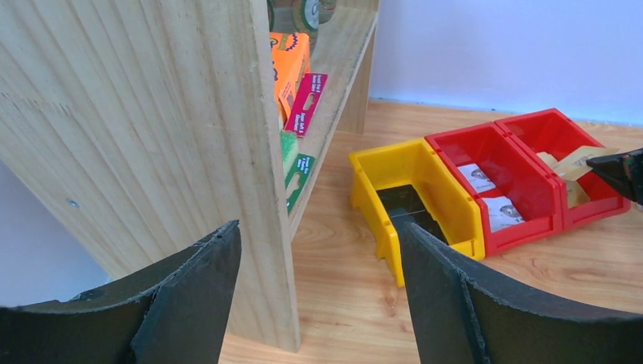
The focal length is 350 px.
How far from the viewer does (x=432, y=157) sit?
48.0 centimetres

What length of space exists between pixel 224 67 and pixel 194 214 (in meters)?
0.116

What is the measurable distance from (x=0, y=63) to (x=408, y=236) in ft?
0.656

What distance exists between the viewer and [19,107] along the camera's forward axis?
185 mm

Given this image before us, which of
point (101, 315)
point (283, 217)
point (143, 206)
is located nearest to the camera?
point (101, 315)

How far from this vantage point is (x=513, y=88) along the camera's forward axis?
2.199 feet

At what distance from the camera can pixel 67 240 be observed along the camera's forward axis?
15.83 inches

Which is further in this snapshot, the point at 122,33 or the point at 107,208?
the point at 107,208

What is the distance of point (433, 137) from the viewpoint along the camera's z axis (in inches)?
19.87

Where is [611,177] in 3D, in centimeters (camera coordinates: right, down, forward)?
(35.4, -0.5, 42.3)

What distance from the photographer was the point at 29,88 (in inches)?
6.76

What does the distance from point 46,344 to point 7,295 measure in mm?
411

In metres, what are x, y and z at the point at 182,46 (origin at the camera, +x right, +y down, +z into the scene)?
(-0.052, -0.051, 0.133)

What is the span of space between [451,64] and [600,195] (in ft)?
1.071

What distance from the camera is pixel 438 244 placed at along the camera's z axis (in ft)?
0.369

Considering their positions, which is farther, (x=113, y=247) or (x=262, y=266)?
(x=113, y=247)

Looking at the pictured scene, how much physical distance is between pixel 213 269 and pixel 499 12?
0.649 m

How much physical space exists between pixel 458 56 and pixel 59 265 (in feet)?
2.249

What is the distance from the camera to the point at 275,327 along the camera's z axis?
33.7 centimetres

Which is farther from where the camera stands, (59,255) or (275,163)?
(59,255)

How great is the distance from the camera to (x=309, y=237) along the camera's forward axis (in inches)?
19.01

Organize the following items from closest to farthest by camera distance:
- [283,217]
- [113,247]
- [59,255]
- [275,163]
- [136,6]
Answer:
[136,6] → [275,163] → [283,217] → [113,247] → [59,255]

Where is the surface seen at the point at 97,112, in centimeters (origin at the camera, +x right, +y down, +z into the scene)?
(-11.0, -3.4, 17.3)
